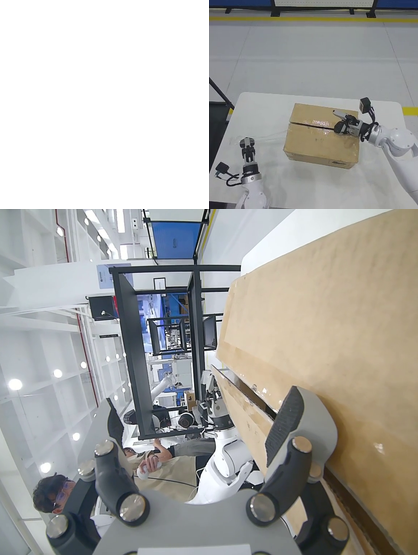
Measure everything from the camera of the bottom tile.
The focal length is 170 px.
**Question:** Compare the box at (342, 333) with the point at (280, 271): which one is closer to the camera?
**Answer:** Looking at the box at (342, 333) and the point at (280, 271), the camera sits closer to the box at (342, 333).

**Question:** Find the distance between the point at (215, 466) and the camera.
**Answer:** The point at (215, 466) lies at roughly 505 mm from the camera.

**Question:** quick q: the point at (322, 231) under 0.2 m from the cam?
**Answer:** no

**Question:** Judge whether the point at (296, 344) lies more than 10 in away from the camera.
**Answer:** no

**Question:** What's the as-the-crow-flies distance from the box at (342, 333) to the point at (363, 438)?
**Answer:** The real-world distance between the box at (342, 333) and the point at (363, 438) is approximately 51 mm.

